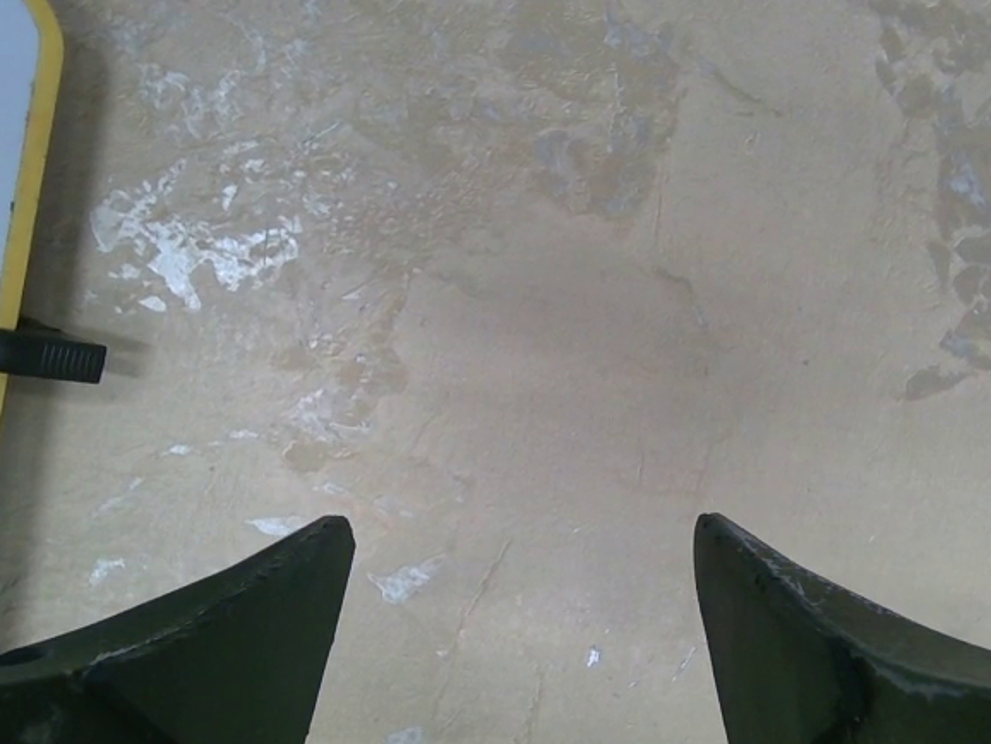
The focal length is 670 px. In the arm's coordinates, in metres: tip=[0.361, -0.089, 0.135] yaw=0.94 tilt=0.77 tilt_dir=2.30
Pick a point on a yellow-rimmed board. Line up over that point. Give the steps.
Yellow-rimmed board: pixel (28, 124)
Where the gripper would land: (472, 454)
Error right in the picture ≈ -0.135 m
Error up in the picture ≈ 0.107 m
Picture right, in the arm's axes = (cos(yaw), sin(yaw)) = (cos(0.94), sin(0.94)) = (0.590, 0.808)
Picture up, in the arm's axes = (-sin(yaw), cos(yaw)) = (-0.808, 0.590)
Move = error right × picture right + error up × picture up = -0.135 × (0.590, 0.808) + 0.107 × (-0.808, 0.590) = (-0.166, -0.046) m
Goal = tip + move = (0.361, -0.089) + (-0.166, -0.046) = (0.195, -0.135) m
Length of the move = √((-0.166)² + (-0.046)²) = 0.172 m
Already lined up (within 0.02 m)? 0.172 ≥ 0.02, so no
